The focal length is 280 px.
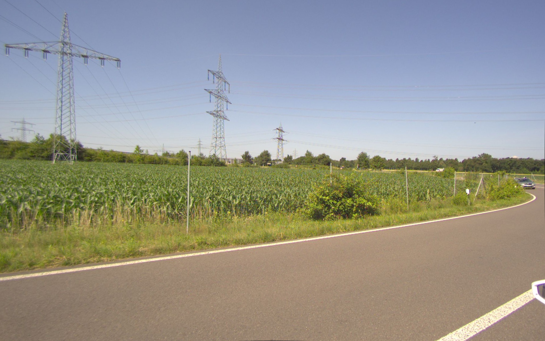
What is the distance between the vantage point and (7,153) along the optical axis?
74.2 meters

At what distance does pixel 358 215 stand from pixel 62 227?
923cm

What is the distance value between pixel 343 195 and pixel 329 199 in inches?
30.4

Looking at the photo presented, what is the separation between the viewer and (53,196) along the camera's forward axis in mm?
9132

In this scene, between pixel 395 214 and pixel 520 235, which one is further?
pixel 395 214

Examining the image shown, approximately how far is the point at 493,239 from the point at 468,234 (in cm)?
60

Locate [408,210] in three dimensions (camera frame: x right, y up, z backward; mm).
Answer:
(5530, -1483, -11502)

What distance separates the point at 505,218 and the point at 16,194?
54.8ft

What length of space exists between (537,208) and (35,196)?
69.7 ft

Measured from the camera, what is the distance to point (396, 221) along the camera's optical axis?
927 cm

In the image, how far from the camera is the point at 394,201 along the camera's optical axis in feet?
38.9

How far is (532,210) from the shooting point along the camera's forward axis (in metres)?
13.0

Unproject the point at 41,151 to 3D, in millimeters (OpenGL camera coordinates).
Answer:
(-64713, 5737, -77482)

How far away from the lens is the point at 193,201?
394 inches

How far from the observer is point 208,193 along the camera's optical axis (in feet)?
36.5

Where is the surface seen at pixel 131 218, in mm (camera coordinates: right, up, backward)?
(-4308, -1325, -8397)

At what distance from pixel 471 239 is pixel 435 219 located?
135 inches

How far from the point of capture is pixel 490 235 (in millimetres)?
7232

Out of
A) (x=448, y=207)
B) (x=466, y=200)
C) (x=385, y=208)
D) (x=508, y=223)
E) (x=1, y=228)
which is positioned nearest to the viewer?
(x=1, y=228)

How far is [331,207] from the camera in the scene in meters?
9.48

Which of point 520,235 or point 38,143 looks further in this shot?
point 38,143

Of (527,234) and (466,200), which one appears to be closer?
(527,234)

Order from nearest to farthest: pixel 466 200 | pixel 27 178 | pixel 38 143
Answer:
pixel 466 200 → pixel 27 178 → pixel 38 143
